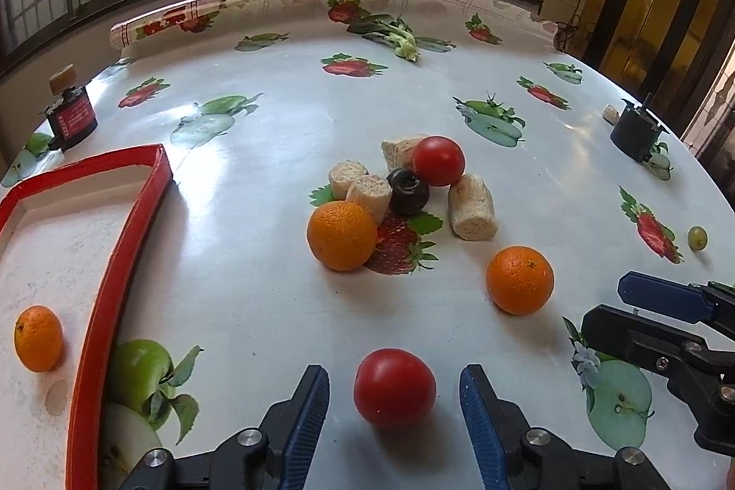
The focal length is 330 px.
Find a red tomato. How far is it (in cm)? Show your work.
Pixel: (395, 388)
Edge pixels: (353, 388), (436, 388)
Size in pixels = 436 − 353 = 83 px
Physical size ≈ 3.2 cm
Depth = focal length × physical size ÷ size in pixels = 330 × 3.2 ÷ 83 = 12.7 cm
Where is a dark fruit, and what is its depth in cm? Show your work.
Pixel: (407, 192)
Edge pixels: (407, 168), (410, 216)
Size in pixels = √((410 − 407)² + (216 − 168)²) = 48 px
Physical size ≈ 2.8 cm
Depth = focal length × physical size ÷ size in pixels = 330 × 2.8 ÷ 48 = 19.2 cm
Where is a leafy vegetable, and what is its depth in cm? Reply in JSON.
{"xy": [396, 34], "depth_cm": 37.1}
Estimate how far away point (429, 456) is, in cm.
12.8
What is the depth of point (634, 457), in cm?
6.0
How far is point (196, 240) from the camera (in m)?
0.170
